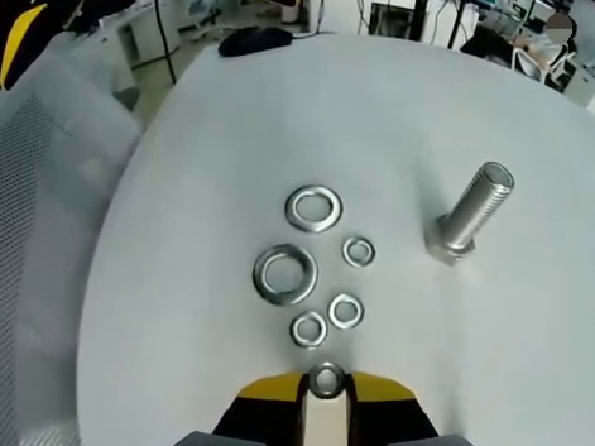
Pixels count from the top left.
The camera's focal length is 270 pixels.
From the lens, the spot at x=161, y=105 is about 0.27m away.
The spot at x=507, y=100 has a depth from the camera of 0.27m.
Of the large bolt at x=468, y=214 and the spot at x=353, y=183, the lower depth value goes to the large bolt at x=468, y=214.
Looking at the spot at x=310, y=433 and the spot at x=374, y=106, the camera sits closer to the spot at x=310, y=433.
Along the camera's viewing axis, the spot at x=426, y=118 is 0.23m out.
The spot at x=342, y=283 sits 0.14m from the camera.
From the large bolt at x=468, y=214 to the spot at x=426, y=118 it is 0.15m.
